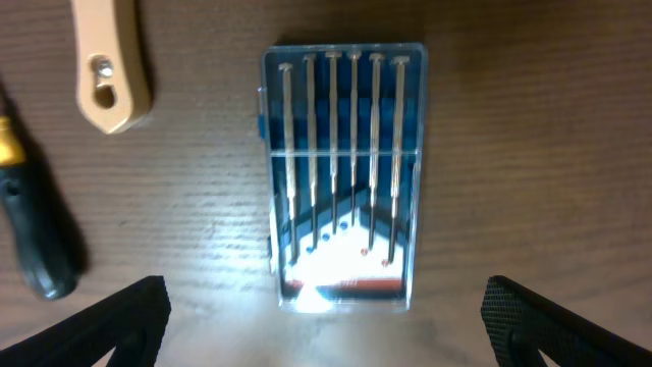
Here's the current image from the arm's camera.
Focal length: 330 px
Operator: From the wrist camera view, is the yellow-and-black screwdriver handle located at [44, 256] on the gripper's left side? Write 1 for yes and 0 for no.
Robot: 1
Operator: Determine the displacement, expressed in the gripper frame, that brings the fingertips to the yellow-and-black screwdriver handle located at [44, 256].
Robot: 0.143 meters to the left, then 0.033 meters down, then 0.064 meters forward
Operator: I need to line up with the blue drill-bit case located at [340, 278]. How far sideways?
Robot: 0.009 meters to the right
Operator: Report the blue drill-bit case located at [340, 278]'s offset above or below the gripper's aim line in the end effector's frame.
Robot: 0.053 meters down
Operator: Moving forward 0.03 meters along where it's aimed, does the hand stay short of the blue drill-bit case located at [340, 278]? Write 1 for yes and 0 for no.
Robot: 1
